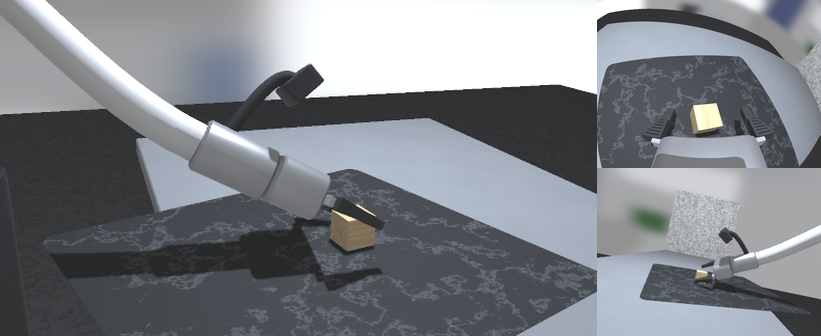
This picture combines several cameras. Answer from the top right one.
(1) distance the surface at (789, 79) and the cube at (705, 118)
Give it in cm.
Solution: The distance from the surface at (789, 79) to the cube at (705, 118) is 49.3 cm.
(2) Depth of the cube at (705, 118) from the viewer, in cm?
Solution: From where the picture was taken, the cube at (705, 118) is about 12.3 cm away.
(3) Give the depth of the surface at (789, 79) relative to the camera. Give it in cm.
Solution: In this image, the depth of the surface at (789, 79) is roughly 38.8 cm.
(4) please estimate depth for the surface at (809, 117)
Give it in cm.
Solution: The distance between the lens and the surface at (809, 117) is 27.2 cm.
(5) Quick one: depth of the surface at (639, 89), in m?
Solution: The distance from the camera to the surface at (639, 89) is 0.147 m.
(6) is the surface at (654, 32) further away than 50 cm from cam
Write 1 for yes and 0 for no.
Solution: 0
